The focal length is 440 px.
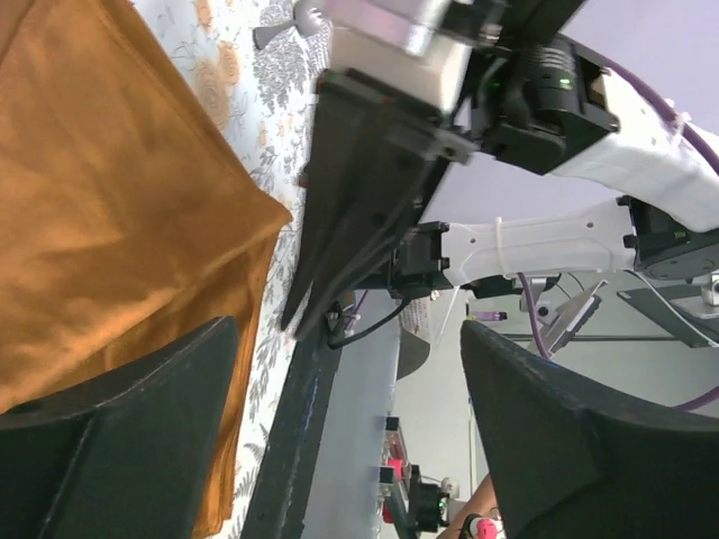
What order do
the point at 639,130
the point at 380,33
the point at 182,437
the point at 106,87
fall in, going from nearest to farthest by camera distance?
the point at 182,437 < the point at 380,33 < the point at 106,87 < the point at 639,130

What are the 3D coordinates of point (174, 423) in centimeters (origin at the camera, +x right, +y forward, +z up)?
(-3.9, 9.6, -3.3)

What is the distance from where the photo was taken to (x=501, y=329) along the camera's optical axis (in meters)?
3.083

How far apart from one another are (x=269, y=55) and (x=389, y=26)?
0.921 feet

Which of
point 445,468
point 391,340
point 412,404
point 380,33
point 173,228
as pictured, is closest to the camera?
point 380,33

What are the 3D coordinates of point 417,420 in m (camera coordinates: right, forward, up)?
(0.365, 2.403, -0.803)

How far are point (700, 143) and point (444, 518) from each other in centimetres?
100.9

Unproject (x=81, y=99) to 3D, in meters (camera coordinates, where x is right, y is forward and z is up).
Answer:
(-0.120, 0.195, 0.078)

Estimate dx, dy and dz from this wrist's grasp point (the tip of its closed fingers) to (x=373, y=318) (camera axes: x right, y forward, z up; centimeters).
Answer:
(4.1, 61.8, -6.0)

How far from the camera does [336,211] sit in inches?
8.41

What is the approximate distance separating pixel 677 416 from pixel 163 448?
0.094 m

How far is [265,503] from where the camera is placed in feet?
1.192

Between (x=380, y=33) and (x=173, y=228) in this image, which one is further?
(x=173, y=228)

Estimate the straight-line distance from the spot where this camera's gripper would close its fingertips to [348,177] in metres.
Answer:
0.082

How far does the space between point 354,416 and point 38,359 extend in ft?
1.779

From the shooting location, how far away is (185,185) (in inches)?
10.34

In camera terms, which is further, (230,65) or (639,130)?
(230,65)

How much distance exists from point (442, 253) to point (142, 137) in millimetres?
364

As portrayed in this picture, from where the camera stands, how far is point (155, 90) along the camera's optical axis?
0.233 m

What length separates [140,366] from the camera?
0.097 meters

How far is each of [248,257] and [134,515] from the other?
26.7 centimetres

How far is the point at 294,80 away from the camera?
45.5 cm

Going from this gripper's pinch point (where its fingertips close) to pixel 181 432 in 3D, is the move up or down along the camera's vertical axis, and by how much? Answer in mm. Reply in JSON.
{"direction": "down", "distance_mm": 19}

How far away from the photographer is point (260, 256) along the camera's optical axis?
35.6 cm

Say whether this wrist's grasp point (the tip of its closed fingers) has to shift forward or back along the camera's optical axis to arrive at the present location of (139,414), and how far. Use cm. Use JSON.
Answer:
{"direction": "back", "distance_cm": 6.9}

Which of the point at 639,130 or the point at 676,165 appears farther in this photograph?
the point at 676,165

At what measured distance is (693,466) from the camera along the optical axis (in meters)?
0.049
